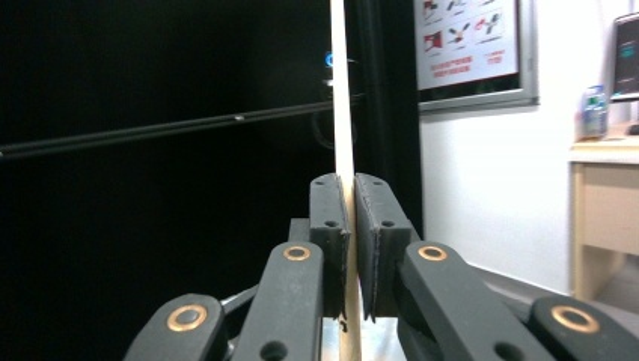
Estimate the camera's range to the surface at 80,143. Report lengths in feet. 3.4
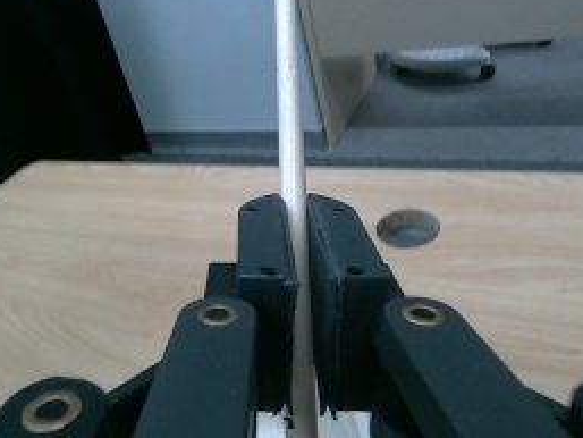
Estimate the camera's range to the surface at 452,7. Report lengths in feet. 4.4
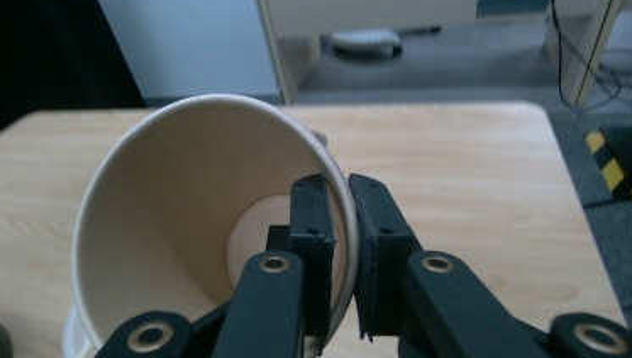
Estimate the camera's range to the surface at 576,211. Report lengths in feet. 1.0
